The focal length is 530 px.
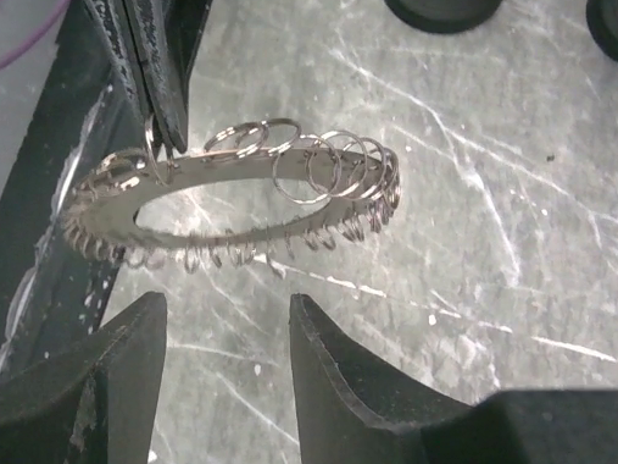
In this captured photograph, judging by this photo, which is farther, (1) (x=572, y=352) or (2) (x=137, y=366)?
(1) (x=572, y=352)

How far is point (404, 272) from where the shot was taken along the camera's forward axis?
17.20 inches

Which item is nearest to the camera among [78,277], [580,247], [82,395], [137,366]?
[82,395]

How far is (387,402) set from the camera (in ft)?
0.25

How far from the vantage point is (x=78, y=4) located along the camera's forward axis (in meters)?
0.47

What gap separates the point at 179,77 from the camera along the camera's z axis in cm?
16.2

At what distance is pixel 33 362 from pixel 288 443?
0.706 ft

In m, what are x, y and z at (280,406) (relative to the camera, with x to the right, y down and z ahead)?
(-0.023, 0.135, 0.409)

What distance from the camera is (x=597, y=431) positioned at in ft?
0.11

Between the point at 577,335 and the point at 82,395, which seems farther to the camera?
the point at 577,335

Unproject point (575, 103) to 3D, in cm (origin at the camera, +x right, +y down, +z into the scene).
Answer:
(22.2, -10.8, 47.5)

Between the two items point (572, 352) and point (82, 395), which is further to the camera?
point (572, 352)

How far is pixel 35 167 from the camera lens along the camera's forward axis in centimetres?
43.7

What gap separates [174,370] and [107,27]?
1.051 feet

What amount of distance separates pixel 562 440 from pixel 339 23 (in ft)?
1.61

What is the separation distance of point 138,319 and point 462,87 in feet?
1.38

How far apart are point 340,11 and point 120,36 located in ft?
1.25

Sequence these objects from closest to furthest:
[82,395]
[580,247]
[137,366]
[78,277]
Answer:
[82,395], [137,366], [78,277], [580,247]

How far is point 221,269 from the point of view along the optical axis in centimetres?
43.1

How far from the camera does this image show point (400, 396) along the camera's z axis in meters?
0.08

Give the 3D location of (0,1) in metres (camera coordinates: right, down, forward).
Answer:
(-0.293, -0.219, 0.471)

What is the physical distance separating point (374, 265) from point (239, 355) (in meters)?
0.13

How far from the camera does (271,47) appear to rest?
18.74 inches
